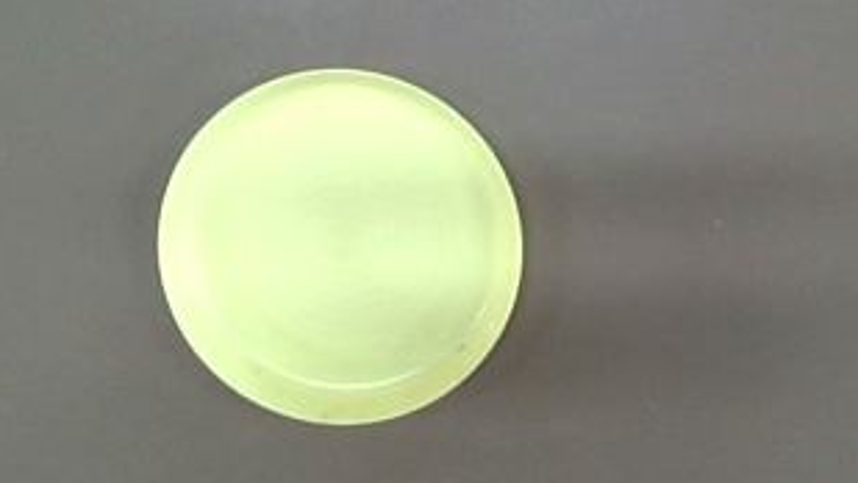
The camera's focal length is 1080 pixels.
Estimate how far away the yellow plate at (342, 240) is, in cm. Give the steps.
Actual size ≈ 18.4 cm
Edges: (159, 247), (520, 247)
Size in pixels = 520 − 159 = 361 px
Distance = focal length × actual size / size in pixels = 1080 × 18.4 / 361 = 55.0 cm
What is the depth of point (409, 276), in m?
0.56
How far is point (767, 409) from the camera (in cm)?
57.2
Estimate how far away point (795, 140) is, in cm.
55.5
